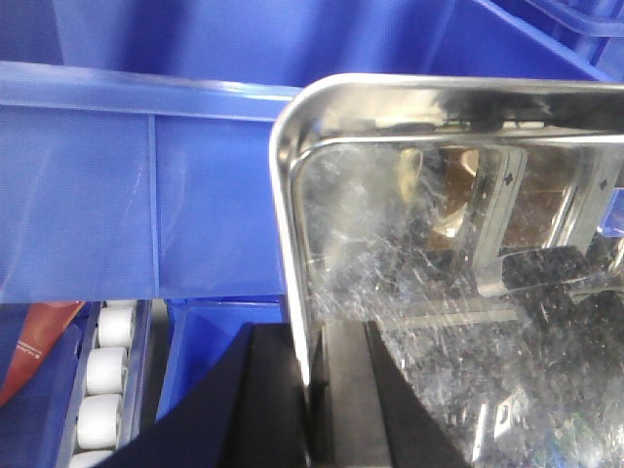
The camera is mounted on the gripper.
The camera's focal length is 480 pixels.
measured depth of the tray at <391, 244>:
7.4 inches
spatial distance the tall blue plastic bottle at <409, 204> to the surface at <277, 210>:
Not in this picture
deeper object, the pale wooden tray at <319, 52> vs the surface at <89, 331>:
Not in view
